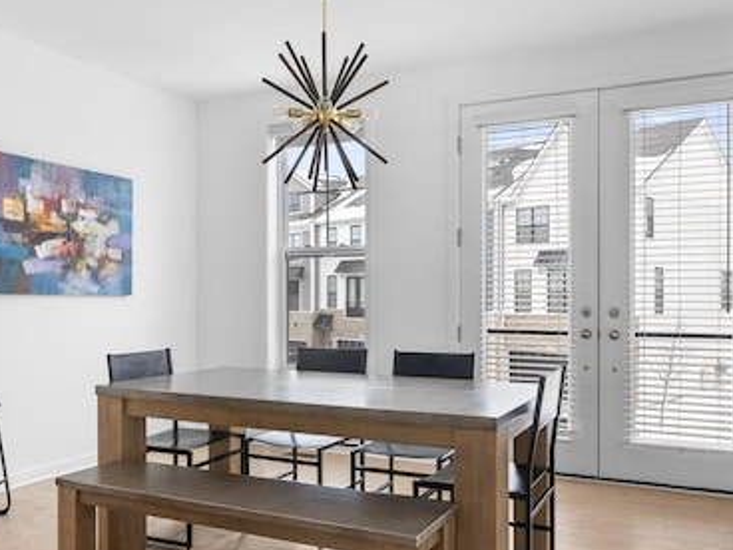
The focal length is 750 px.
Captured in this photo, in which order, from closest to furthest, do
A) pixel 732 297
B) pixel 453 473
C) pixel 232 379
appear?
pixel 453 473
pixel 232 379
pixel 732 297

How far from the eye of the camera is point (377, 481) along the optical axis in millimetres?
4309

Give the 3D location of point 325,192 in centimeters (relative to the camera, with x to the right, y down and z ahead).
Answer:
(-28, -57, 531)

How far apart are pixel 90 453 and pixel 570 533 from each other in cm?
307

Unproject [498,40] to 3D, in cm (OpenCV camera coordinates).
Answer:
(78, -137, 446)

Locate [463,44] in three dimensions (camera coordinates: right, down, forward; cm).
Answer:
(58, -136, 452)

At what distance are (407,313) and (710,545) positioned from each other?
2320 millimetres

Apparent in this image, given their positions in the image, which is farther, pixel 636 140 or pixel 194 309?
pixel 194 309

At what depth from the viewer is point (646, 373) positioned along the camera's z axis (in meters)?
4.24

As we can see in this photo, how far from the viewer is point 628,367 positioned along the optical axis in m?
4.28

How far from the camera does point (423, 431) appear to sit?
2.48 meters

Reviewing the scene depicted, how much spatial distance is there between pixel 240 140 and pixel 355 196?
1022 mm

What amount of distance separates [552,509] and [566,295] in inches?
71.4

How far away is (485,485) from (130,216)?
353 centimetres

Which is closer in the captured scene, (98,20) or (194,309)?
(98,20)

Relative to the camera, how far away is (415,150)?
497cm

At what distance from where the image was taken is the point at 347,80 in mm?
3253

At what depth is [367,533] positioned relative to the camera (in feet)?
7.21

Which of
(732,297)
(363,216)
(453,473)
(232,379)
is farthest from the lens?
(363,216)

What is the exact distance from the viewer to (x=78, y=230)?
15.5ft

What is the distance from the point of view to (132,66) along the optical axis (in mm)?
4981

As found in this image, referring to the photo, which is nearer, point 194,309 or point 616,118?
point 616,118

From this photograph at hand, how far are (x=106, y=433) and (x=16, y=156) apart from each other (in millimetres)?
2016
